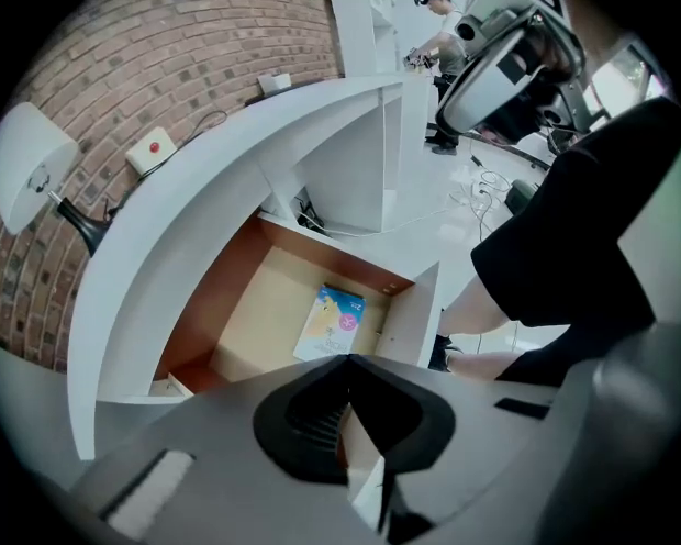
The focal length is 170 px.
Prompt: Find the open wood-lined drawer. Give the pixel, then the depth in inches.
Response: (211, 314), 9 inches

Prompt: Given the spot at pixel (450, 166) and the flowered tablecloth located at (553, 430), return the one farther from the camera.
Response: not in the image

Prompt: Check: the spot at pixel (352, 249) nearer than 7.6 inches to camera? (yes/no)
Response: no

